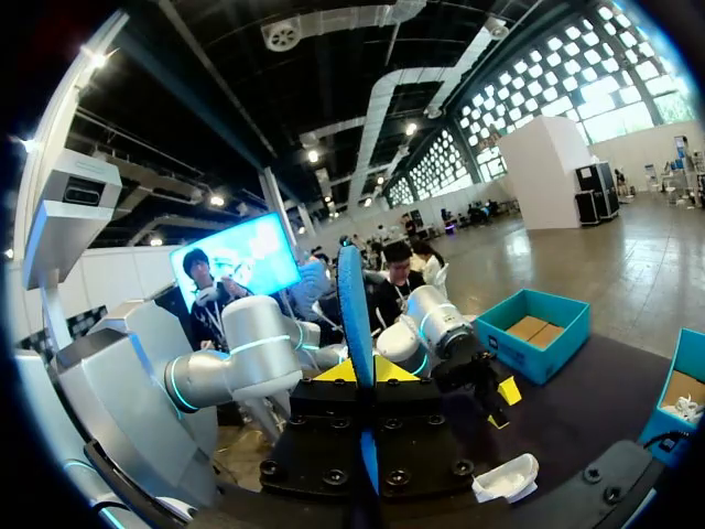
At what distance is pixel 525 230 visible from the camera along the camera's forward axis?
17.043 ft

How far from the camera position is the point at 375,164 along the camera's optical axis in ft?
25.727

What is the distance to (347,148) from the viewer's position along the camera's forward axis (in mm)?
7010

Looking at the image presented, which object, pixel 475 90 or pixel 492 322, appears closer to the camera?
pixel 492 322

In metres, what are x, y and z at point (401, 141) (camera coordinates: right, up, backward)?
(1.213, 4.708, -7.453)

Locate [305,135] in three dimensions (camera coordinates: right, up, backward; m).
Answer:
(-1.828, 3.977, -5.774)

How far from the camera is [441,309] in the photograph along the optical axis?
0.489m

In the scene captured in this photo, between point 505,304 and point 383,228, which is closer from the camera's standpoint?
point 505,304

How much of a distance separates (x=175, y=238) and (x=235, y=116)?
3.699 m

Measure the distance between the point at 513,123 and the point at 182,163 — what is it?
9.110m

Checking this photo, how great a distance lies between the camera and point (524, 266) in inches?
128.64

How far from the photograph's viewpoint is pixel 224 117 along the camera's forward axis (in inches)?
148.68

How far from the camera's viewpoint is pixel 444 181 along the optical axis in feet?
25.627

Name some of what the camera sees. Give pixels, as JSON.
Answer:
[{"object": "insole", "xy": [356, 320]}]

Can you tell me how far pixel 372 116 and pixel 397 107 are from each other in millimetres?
951

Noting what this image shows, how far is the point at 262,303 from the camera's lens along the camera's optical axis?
38.5 centimetres

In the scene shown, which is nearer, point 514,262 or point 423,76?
point 514,262

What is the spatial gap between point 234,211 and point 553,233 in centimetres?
906.5
